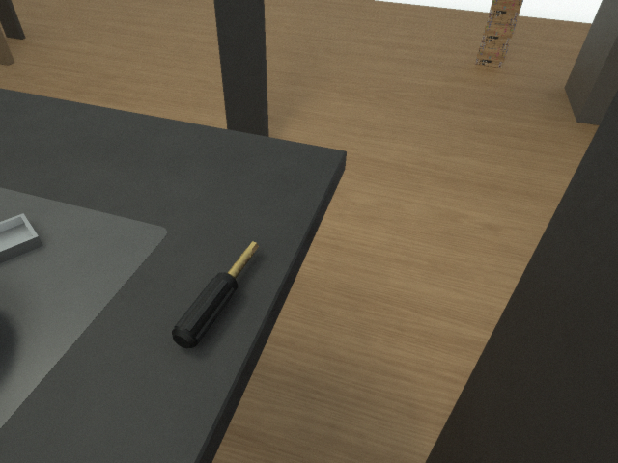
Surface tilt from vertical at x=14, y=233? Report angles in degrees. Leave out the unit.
90
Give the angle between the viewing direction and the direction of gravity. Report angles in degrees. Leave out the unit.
49
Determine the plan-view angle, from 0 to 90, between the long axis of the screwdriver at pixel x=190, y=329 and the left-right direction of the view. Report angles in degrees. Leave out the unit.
68
